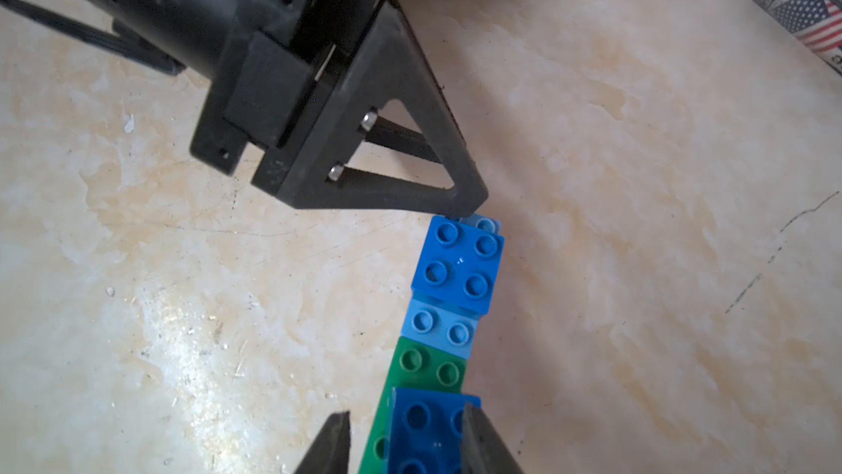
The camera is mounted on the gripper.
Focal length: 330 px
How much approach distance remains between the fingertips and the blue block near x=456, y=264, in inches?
2.3 inches or so.
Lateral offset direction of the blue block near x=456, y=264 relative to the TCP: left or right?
Right, no doubt.
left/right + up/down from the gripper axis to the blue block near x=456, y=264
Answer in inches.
It's 0.8 inches to the right and 0.8 inches up in the gripper's frame.
